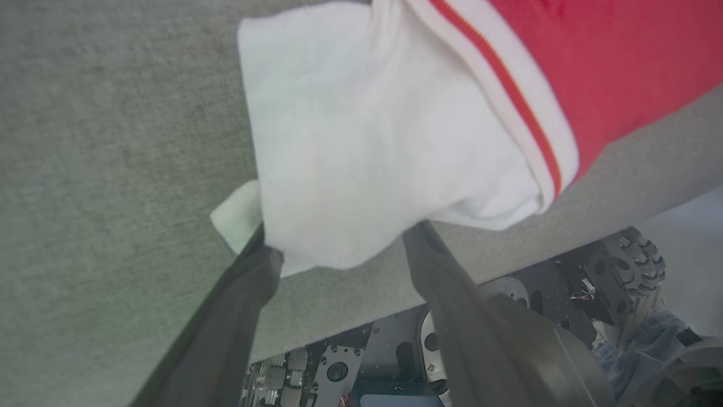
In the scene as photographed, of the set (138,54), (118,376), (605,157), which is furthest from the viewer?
(605,157)

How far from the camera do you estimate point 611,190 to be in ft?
0.46

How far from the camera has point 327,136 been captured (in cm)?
8.9

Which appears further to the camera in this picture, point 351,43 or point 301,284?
point 301,284

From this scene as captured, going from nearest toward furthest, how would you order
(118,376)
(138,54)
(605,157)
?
(138,54)
(118,376)
(605,157)

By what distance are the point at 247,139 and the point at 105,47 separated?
0.04 m

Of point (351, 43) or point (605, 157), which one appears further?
point (605, 157)

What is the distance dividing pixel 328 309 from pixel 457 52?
0.11 m

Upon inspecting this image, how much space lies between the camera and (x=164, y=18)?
2.80 inches

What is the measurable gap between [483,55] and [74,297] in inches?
5.68

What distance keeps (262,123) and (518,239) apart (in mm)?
128

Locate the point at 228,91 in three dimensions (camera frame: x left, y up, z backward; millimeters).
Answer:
(39, 33, -80)

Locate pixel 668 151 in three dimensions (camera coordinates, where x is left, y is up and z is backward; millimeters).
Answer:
(-167, 28, -146)

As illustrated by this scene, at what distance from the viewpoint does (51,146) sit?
7.1 centimetres

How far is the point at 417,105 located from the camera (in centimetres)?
8.8

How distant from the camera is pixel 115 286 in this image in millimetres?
86

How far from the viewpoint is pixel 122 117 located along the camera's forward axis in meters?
0.07

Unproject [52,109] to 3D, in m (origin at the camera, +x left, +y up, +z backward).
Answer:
(0.082, 0.025, -0.069)

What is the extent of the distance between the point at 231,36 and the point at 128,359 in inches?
4.46

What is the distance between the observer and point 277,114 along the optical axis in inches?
3.35

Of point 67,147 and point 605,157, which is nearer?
point 67,147

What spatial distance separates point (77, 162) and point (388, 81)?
0.09 m

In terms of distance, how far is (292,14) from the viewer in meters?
0.08
